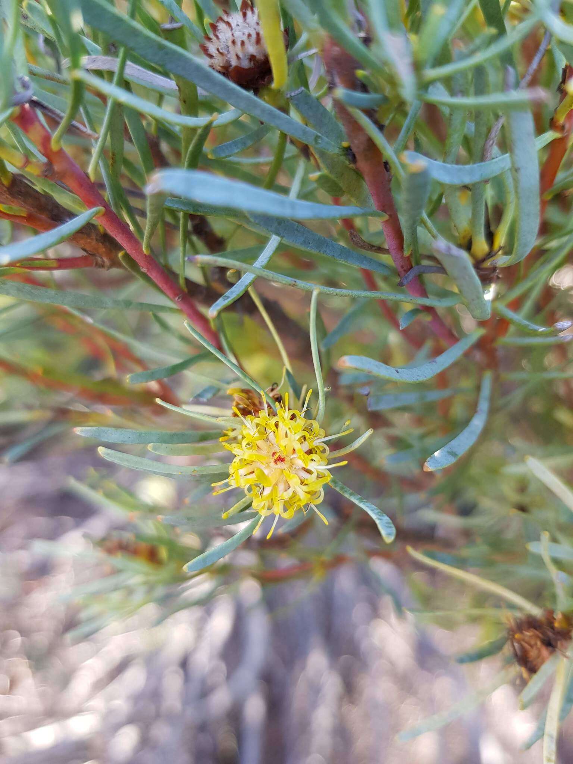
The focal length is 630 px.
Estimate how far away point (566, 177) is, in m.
0.128
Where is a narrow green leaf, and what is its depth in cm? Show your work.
Location: (323, 289)
Opposite edges: (193, 259), (456, 303)
Span in pixels = √((456 - 193)² + (303 - 259)²) = 267 px
Actual span ≈ 4.3 cm
Depth = focal length × actual span / span in pixels = 630 × 4.3 / 267 = 10.1 cm
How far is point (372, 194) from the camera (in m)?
0.105
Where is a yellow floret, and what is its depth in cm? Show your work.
Location: (279, 462)
Opposite edges: (265, 406), (294, 513)
Span in pixels = √((294 - 265)² + (513 - 406)²) = 111 px
Actual span ≈ 2.1 cm
Depth = focal length × actual span / span in pixels = 630 × 2.1 / 111 = 11.9 cm
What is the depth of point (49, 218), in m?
0.124
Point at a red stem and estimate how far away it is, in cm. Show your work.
Location: (378, 181)
Opposite edges: (328, 41), (447, 344)
Span in pixels = √((447 - 328)² + (344 - 41)²) = 326 px
Actual span ≈ 5.2 cm
Depth = focal length × actual span / span in pixels = 630 × 5.2 / 326 = 10.0 cm
